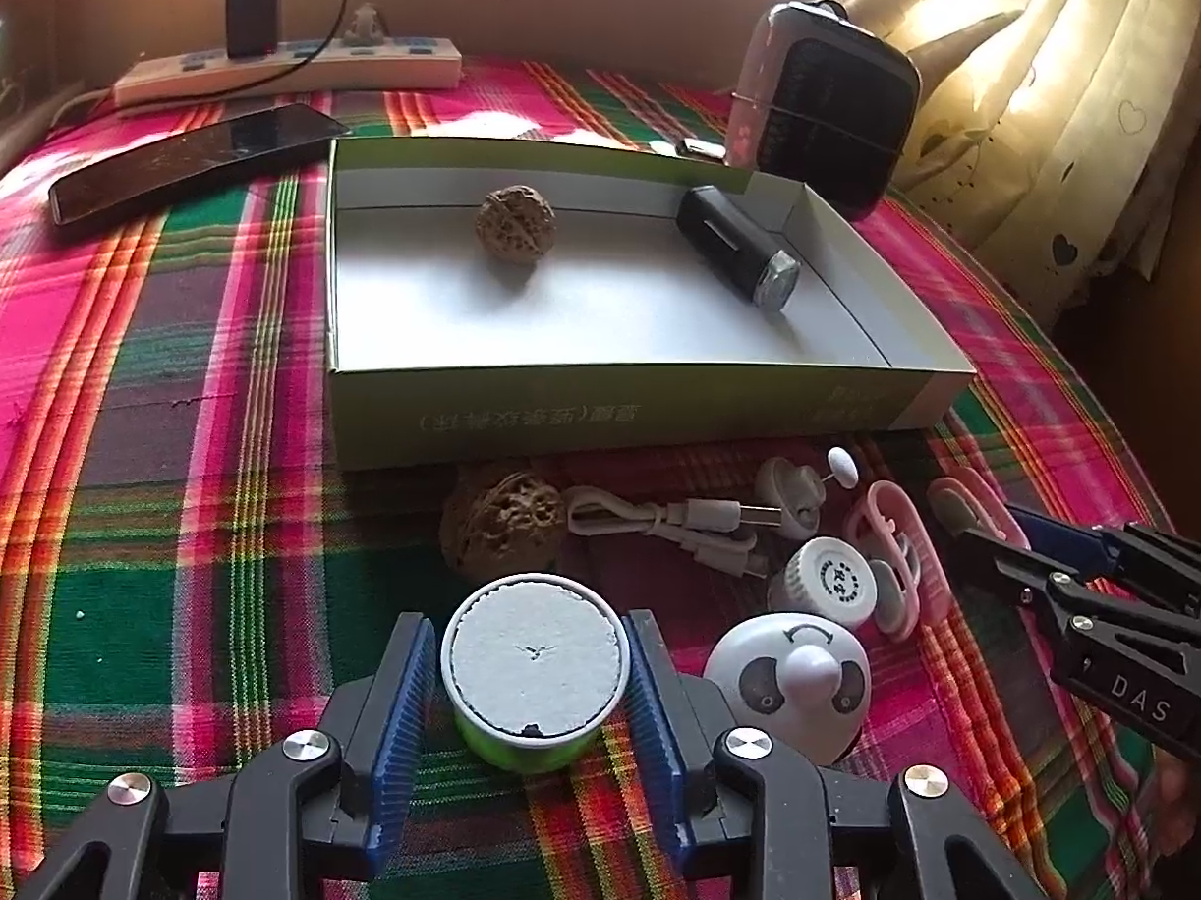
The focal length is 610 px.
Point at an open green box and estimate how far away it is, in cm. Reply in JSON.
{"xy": [622, 397], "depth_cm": 15.6}
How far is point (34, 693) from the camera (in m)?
0.104
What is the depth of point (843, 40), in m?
0.246
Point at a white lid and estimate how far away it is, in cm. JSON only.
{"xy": [534, 662], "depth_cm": 10.3}
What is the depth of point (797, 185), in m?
0.273
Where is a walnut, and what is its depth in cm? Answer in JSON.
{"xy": [504, 520], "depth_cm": 13.0}
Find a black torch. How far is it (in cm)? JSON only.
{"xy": [740, 261], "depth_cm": 23.6}
